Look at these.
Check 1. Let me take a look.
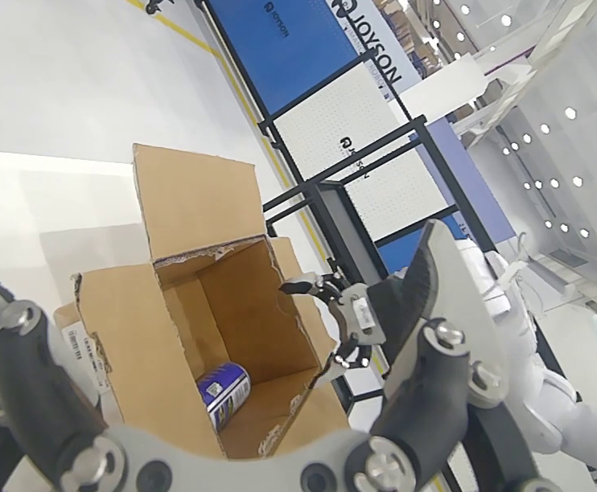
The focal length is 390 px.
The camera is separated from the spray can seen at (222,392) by fifty-three centimetres.
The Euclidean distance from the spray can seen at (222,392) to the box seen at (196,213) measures twenty-five centimetres.
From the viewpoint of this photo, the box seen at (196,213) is forty-five centimetres away.
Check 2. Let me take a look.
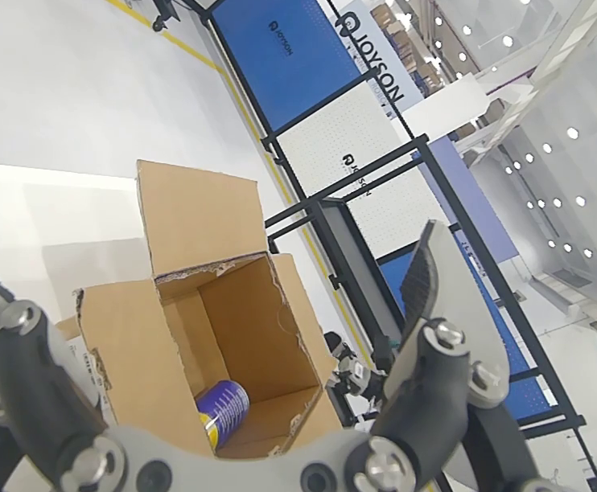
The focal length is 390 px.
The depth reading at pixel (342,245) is one hundred twenty centimetres.
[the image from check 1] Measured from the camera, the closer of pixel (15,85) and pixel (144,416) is pixel (144,416).
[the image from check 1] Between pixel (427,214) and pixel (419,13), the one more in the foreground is pixel (427,214).
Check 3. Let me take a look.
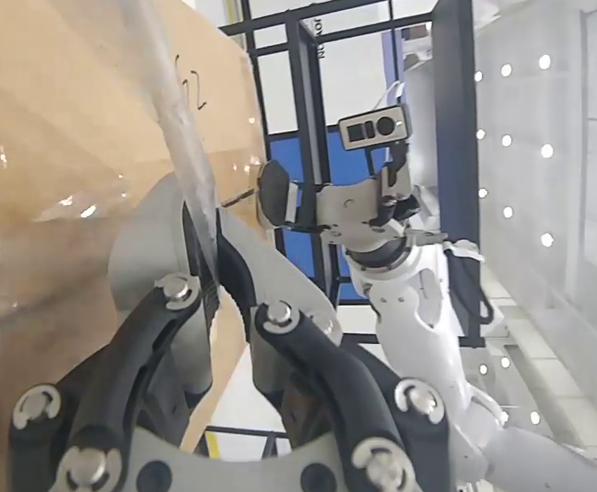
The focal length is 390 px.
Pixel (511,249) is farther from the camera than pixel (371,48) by two hundred ninety-two centimetres.
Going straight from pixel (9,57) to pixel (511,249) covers six hundred twenty-nine centimetres.
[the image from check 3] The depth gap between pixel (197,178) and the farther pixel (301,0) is two hundred fifty-four centimetres.
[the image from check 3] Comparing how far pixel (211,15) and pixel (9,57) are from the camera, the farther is pixel (211,15).
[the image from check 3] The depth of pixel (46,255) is ten centimetres.
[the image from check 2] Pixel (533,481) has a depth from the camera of eight centimetres.
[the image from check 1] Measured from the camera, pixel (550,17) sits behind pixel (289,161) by seventy-seven centimetres.
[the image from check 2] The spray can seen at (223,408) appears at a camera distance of fifty-three centimetres.
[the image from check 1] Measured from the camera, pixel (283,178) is three hundred thirty-five centimetres away.
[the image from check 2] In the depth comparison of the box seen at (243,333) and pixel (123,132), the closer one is the box seen at (243,333).
